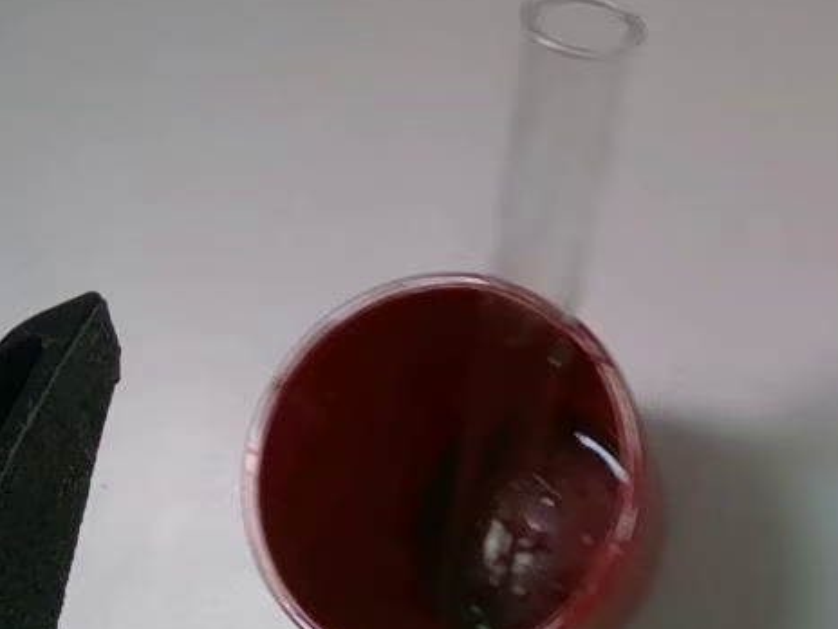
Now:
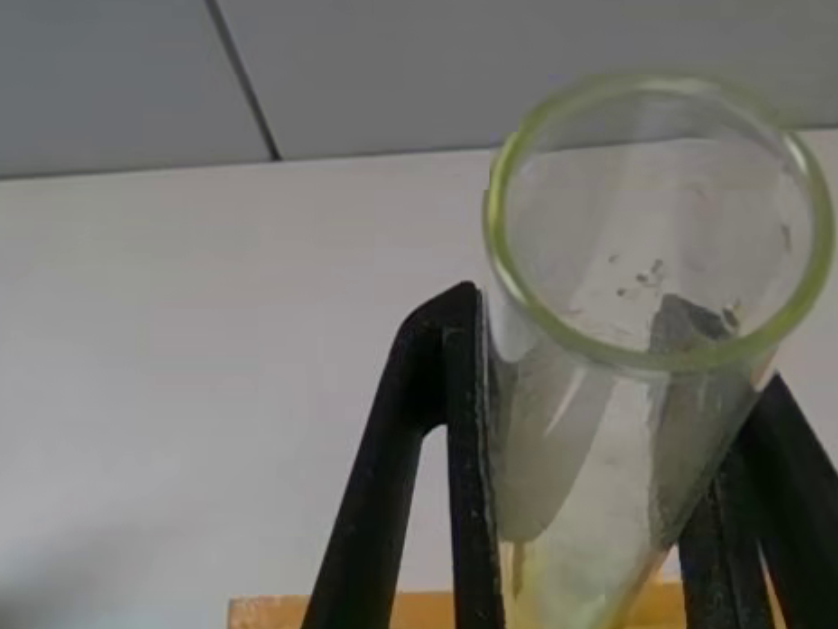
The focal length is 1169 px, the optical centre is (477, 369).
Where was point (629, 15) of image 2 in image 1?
out of view
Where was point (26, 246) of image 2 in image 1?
[748, 23]
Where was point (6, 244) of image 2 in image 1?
[723, 20]
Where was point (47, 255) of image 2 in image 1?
[776, 35]
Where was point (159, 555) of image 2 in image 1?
out of view
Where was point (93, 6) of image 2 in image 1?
out of view
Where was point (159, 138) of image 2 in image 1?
out of view
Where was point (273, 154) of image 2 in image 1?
out of view
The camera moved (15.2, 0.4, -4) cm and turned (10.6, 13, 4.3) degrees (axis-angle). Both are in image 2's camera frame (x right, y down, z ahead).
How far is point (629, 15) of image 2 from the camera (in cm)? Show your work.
Same point in image 1: out of view, so can't triangulate
Depth by eye ≈ 34.6 cm
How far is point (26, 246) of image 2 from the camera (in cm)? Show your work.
Same point in image 1: (748, 23)
Lens distortion: small
Corrected for the turn = (748, 23) rotated by (-10.6, -13, -4.3) degrees = (456, 246)
Disparity in x = 456 - 26 = 430 px
Pixels from centre = 456 - 477 = -21 px
Depth = (focal length × move right - pixels from centre × move ahead) / disparity = (1169 × 15.2 - (-21) × (-4)) / 430 = (17768.8 - 84) / 430 = 17684.8 / 430 = 41.1 cm
